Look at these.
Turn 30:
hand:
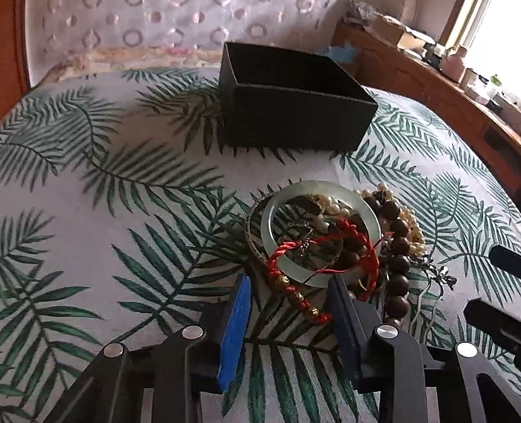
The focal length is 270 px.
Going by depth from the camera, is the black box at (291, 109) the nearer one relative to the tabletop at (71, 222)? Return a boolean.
False
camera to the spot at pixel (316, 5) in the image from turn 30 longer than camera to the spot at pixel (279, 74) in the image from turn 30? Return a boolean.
True
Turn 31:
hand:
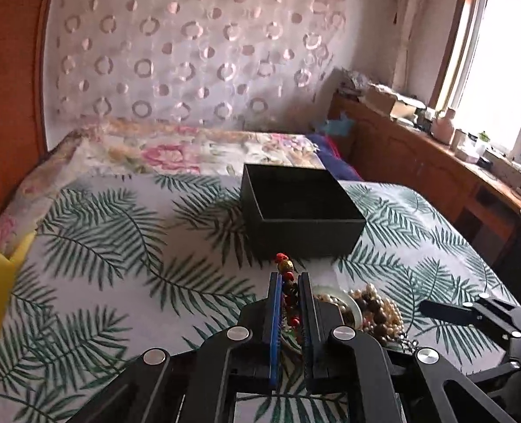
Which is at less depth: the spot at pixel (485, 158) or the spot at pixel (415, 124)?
spot at pixel (485, 158)
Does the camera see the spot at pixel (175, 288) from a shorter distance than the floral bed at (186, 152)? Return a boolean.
True
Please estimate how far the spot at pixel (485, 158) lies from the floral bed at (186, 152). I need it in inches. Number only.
68.9
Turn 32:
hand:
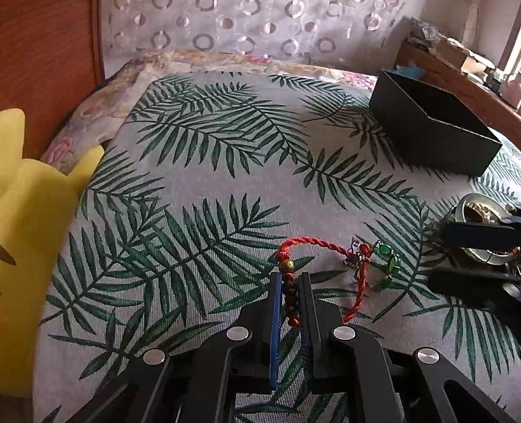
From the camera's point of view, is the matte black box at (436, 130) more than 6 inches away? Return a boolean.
True
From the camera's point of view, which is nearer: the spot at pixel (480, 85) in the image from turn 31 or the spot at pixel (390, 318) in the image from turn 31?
spot at pixel (390, 318) in the image from turn 31
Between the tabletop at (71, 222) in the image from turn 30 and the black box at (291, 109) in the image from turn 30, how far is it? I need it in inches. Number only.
7.0
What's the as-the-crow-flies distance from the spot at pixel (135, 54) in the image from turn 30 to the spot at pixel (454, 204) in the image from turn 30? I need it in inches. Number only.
54.0
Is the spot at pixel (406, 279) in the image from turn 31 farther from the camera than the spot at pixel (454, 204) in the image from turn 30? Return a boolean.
True
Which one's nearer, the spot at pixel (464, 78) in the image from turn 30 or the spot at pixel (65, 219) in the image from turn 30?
spot at pixel (65, 219) in the image from turn 30
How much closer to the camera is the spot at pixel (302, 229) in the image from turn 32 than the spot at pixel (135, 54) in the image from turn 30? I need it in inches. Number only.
34.1
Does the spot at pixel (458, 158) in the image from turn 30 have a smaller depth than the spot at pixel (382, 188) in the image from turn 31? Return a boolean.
True
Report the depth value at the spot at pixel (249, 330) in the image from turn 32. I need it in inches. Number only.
3.1
